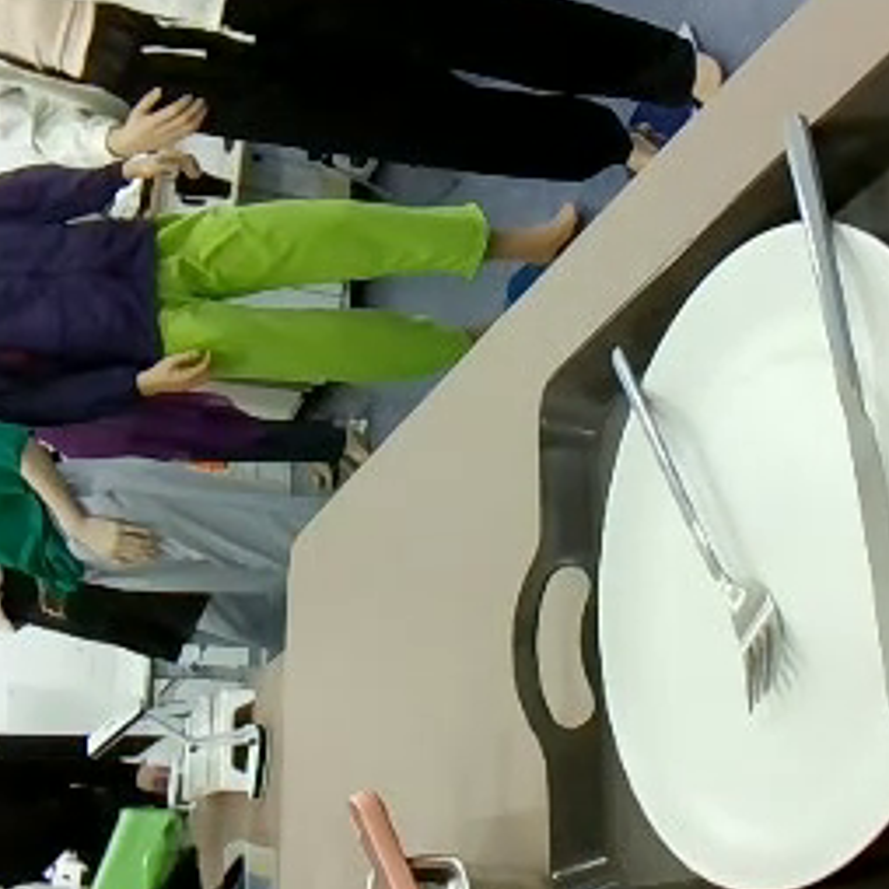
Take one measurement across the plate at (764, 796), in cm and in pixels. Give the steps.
Real size ≈ 25.2 cm
Edges: (792, 225), (792, 887)
Apparent size = 887 - 225 = 662 px
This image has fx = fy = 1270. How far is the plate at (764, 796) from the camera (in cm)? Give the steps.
Distance from the camera = focal length * real size / apparent size = 1270 * 25.2 / 662 = 48.3 cm
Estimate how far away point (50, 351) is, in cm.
245.1
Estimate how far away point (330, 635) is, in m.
1.153
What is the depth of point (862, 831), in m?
0.405
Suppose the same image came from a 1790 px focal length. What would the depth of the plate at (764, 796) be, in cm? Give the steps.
Distance from the camera = focal length * real size / apparent size = 1790 * 25.2 / 662 = 68.1 cm
